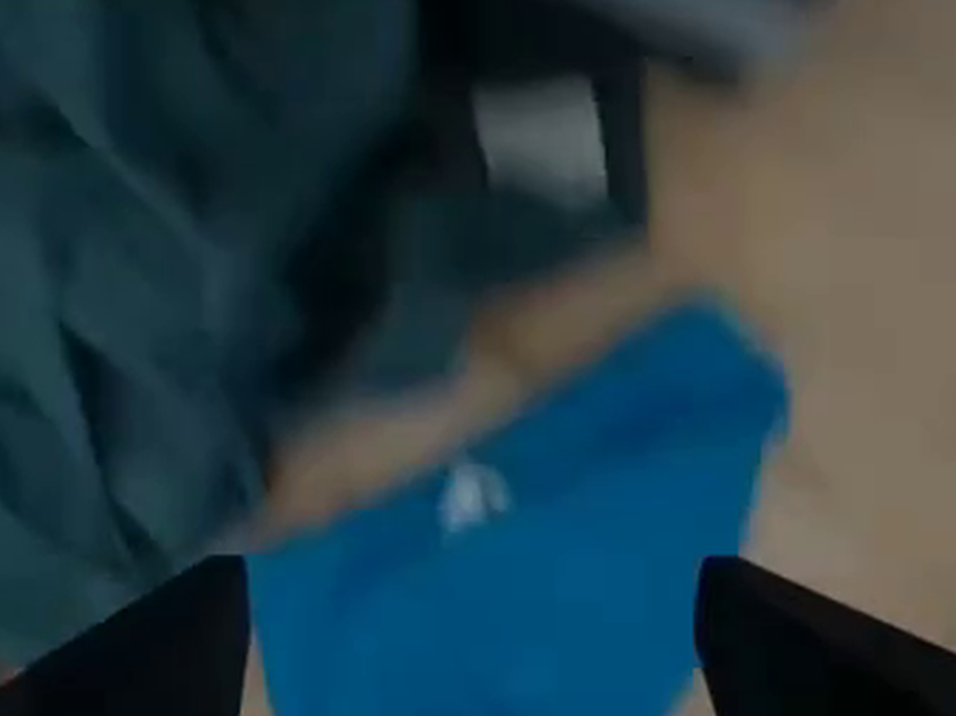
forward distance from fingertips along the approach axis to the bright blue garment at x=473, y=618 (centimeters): 22.2
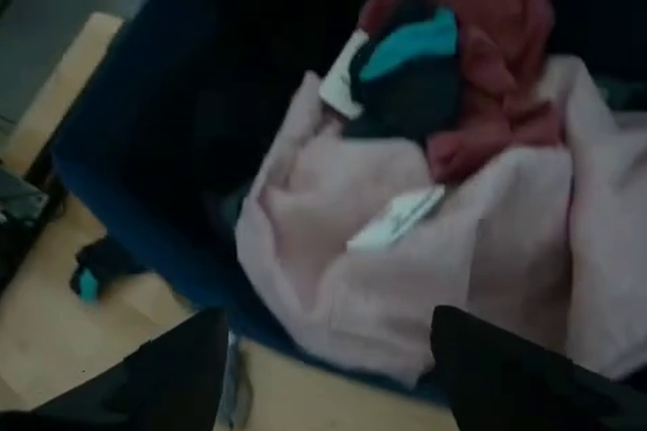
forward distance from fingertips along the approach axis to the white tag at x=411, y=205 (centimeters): 11.6
